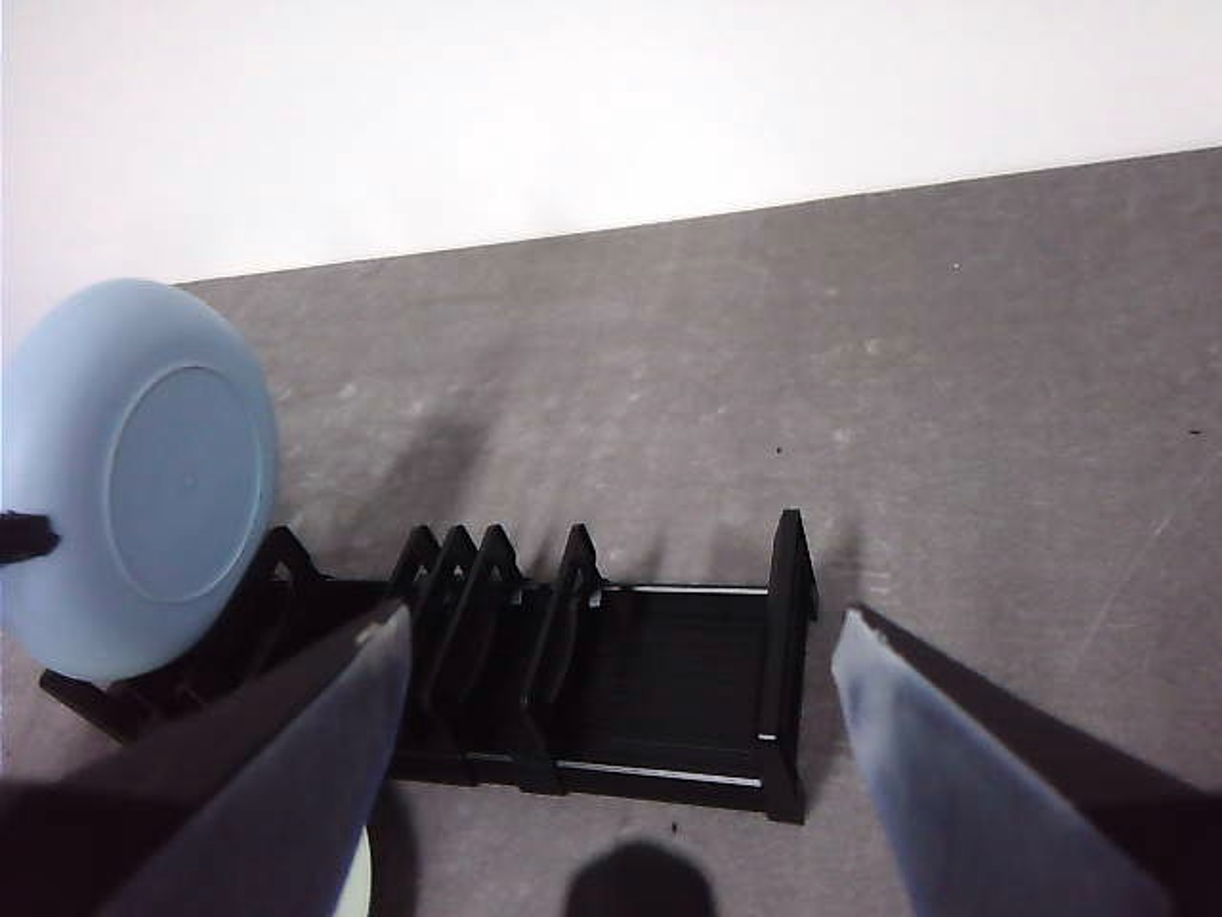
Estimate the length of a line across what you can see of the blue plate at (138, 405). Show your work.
Physical size ~ 18.3 cm
Edges: (139, 281), (139, 673)
Apparent size = 673 - 281 = 392 px
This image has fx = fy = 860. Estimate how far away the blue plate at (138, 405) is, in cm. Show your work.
Distance = focal length * physical size / apparent size = 860 * 18.3 / 392 = 40.1 cm
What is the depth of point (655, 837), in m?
0.399
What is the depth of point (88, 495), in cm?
36.0
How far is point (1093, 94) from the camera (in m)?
0.638
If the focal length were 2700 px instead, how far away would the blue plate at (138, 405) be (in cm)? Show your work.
Distance = focal length * physical size / apparent size = 2700 * 18.3 / 392 = 126.0 cm
